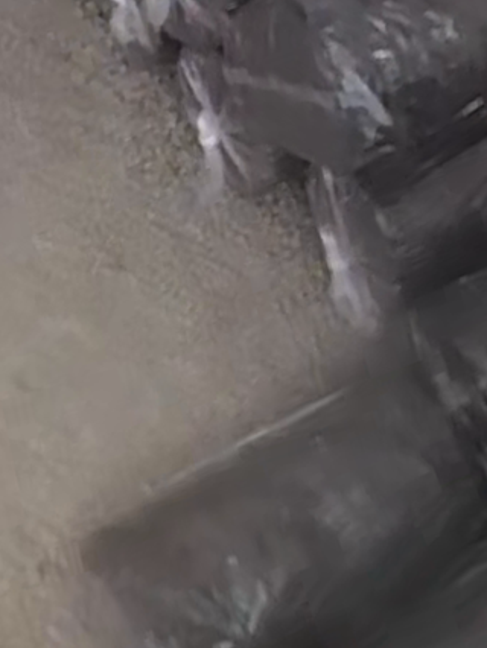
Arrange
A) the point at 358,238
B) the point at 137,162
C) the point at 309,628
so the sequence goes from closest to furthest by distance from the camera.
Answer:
the point at 309,628 < the point at 358,238 < the point at 137,162

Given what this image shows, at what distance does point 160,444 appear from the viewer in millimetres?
1302

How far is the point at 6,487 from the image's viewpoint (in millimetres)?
1285

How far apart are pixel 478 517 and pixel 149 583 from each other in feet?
1.10

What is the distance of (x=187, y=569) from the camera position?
3.452 ft

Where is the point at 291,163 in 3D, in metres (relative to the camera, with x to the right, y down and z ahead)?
(0.055, -0.187, 1.343)

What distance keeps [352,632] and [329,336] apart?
1.355 feet

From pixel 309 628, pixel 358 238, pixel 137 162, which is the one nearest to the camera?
pixel 309 628

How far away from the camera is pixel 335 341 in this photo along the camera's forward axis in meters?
1.38

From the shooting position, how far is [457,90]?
3.908 ft

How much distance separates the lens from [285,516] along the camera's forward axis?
3.488ft

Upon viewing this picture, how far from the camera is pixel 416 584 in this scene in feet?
3.61

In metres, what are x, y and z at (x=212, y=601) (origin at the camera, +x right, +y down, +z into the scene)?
(-0.029, 0.244, 1.057)

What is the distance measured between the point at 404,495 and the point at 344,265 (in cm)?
30.9

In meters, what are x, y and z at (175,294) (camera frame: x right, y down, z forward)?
(-0.082, -0.037, 1.406)

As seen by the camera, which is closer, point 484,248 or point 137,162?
point 484,248

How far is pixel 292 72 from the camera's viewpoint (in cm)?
116.7

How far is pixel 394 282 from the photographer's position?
130.3cm

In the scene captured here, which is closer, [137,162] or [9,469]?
[9,469]

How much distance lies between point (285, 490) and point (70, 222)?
0.53 metres

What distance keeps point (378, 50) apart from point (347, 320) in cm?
34.8

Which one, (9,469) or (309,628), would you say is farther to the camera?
(9,469)

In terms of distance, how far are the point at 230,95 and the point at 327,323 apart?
300 mm
